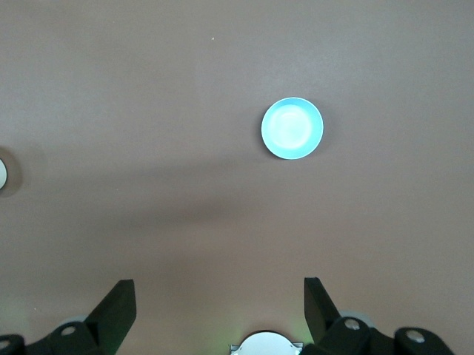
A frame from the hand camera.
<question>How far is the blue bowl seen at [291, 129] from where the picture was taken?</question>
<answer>Maybe 59.2 centimeters.</answer>
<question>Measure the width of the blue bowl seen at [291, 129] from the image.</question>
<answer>My estimate is 12.4 centimeters.</answer>
